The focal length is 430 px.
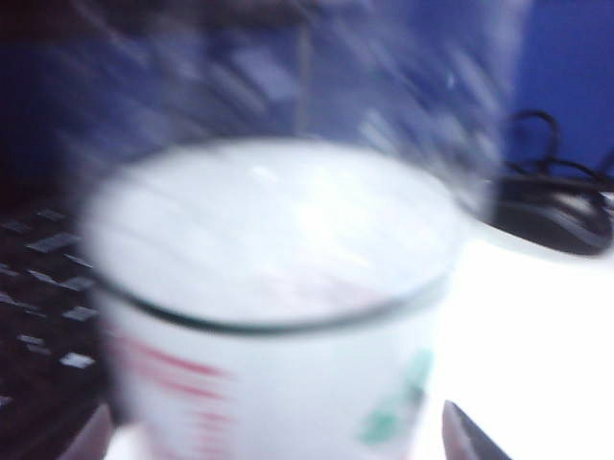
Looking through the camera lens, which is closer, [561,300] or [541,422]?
[541,422]

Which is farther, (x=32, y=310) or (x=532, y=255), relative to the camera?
(x=532, y=255)

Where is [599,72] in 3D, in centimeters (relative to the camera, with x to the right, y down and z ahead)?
(28.6, -16.0, 44.0)

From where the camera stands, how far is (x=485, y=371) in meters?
0.20

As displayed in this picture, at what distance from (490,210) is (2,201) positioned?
34.6cm

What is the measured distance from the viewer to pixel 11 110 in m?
0.33

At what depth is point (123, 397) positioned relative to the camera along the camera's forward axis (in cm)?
16.9

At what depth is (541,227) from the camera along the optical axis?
0.30 meters

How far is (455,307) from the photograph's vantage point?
24.4cm

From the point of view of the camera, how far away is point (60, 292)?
0.20m

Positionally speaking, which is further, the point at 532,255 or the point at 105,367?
the point at 532,255

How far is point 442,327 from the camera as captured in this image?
229 millimetres

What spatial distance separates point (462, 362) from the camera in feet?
0.68

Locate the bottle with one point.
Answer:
(273,306)

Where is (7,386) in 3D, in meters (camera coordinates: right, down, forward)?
(-0.113, 0.057, 0.160)

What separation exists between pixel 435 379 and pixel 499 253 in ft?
0.43

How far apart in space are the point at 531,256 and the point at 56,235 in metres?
0.29

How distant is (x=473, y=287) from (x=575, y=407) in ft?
0.28
